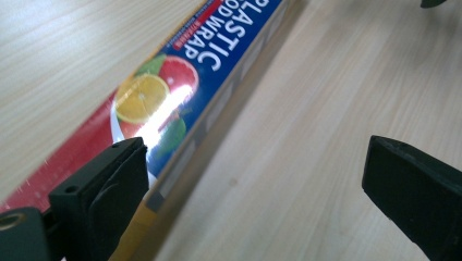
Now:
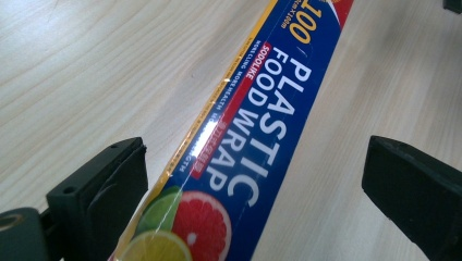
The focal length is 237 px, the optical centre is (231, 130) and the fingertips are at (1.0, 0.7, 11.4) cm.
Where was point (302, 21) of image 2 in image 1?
out of view
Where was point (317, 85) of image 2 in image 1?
[271, 9]
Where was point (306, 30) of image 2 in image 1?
out of view
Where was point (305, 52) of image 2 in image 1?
out of view
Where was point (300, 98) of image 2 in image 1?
[258, 16]
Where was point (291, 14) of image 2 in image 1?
out of view
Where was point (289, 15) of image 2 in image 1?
out of view
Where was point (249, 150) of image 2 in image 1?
[216, 40]
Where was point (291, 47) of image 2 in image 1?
out of view
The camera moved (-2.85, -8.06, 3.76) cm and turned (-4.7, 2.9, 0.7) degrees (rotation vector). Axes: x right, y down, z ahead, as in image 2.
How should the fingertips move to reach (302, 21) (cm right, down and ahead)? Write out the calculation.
Same point in image 1: out of view, so can't triangulate
Depth ~ 14.7 cm
Right of the camera = (x - centre x) * depth / focal length = (302 - 231) * 14.7 / 237 = 4.4 cm
Down from the camera = (y - centre y) * depth / focal length = (21 - 130) * 14.7 / 237 = -6.8 cm
Offset = (right, down, depth) - fingertips = (4.4, -6.8, 14.7) - (1.0, 0.7, 11.4) = (3.4, -7.5, 3.3) cm
Between the fingers? no
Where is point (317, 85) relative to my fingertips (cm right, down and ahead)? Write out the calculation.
Same point in image 1: (271, 9)
Lens distortion: small
Corrected for the turn = (271, 9) rotated by (4.7, -2.9, -0.7) degrees = (259, -16)
Disparity in y = -16 - 85 = -101 px
Pixels from centre = -16 - 130 = -146 px
Depth = (focal length * move down - pixels from centre * move ahead) / disparity = (237 * (-8.06) - (-146) * 3.76) / (-101) = (-1910.22 - (-548.96)) / (-101) = -1361.26 / (-101) = 13.5 cm
Right of the camera = (x - centre x) * depth / focal length = (317 - 231) * 13.5 / 237 = 4.9 cm
Down from the camera = (y - centre y) * depth / focal length = (85 - 130) * 13.5 / 237 = -2.6 cm
Offset = (right, down, depth) - fingertips = (4.9, -2.6, 13.5) - (1.0, 0.7, 11.4) = (3.9, -3.3, 2.1) cm
Between the fingers? no
